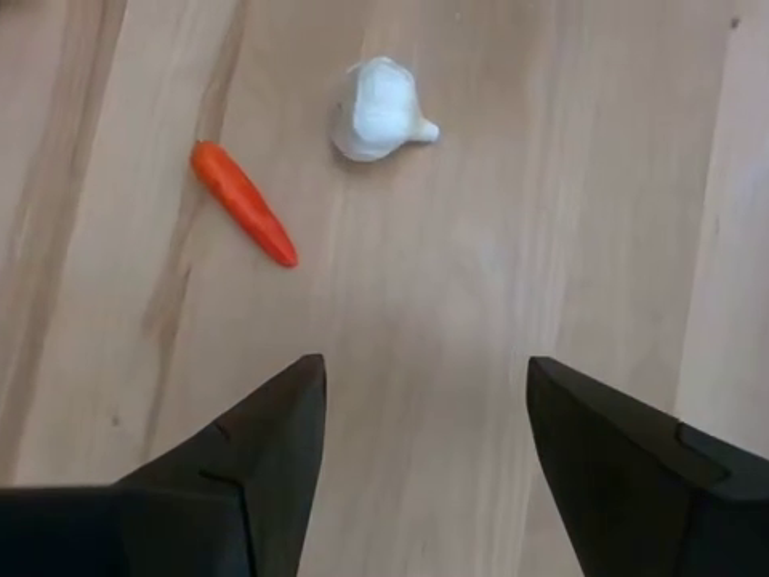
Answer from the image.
Looking at the image, how far left or right of the fingertips is the garlic bulb at 382,122? (Unit: m)
Answer: left: 0.010
Suppose you drive the end effector forward by 0.2 m. Would you still come up short of the garlic bulb at 382,122? Yes or no?
Answer: no
In the picture from the camera on the wrist, what's the up/down difference between the garlic bulb at 382,122 and the gripper's direction line? (Unit: m)
Answer: up: 0.047
